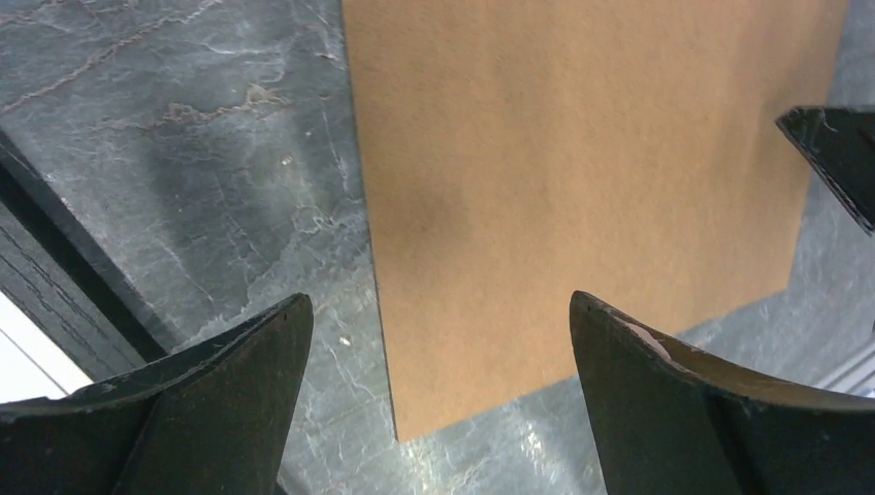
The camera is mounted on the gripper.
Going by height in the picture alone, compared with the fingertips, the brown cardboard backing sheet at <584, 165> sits higher.
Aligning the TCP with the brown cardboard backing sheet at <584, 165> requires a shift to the right.
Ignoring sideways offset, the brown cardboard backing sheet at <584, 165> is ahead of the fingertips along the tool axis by 3 in.
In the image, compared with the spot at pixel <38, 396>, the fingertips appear higher.
